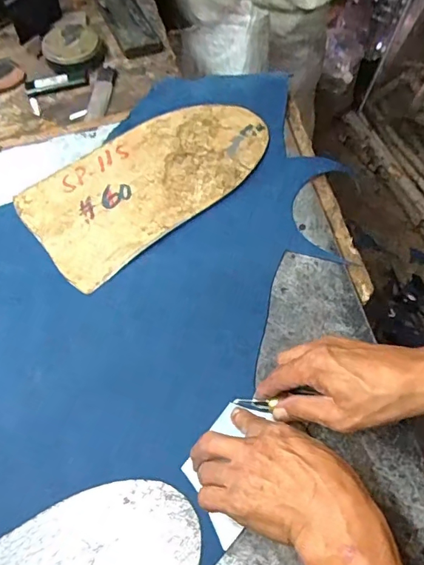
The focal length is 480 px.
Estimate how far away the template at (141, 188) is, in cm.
53.0
